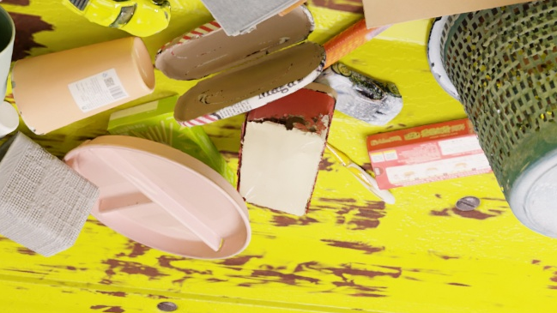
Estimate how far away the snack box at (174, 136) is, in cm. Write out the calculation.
Endpoints: (107, 124), (234, 175)
True size: about 15.3 cm
Apparent size = sqrt((234 - 107)^2 + (175 - 124)^2) = 137 px
Focal length: about 790 px
Distance from the camera = focal length * true size / apparent size = 790 * 15.3 / 137 = 88.2 cm
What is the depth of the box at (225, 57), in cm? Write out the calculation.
Endpoints: (160, 71), (311, 14)
True size: about 15.3 cm
Apparent size = sqrt((311 - 160)^2 + (71 - 14)^2) = 161 px
Distance from the camera = focal length * true size / apparent size = 790 * 15.3 / 161 = 75.1 cm
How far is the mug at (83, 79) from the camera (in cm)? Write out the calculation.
Endpoints: (15, 104), (148, 53)
True size: about 14.0 cm
Apparent size = sqrt((148 - 15)^2 + (104 - 53)^2) = 142 px
Distance from the camera = focal length * true size / apparent size = 790 * 14.0 / 142 = 77.9 cm
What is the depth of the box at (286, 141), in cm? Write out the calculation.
Endpoints: (313, 83), (282, 212)
True size: about 13.8 cm
Apparent size = sqrt((313 - 282)^2 + (212 - 83)^2) = 133 px
Distance from the camera = focal length * true size / apparent size = 790 * 13.8 / 133 = 82.0 cm
